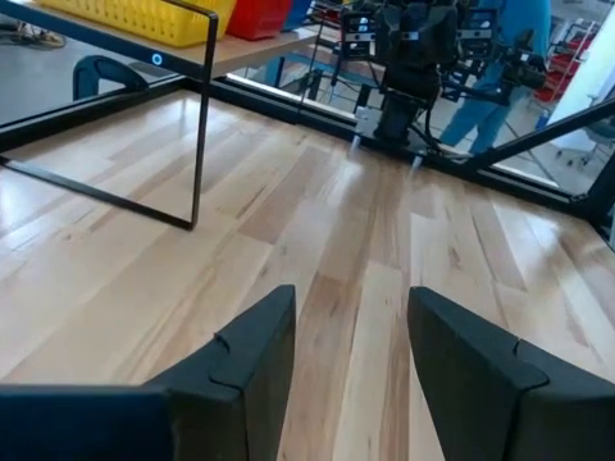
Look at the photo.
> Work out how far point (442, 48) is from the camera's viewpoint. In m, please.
0.511
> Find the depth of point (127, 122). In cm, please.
54.2
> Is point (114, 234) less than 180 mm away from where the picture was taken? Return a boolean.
false
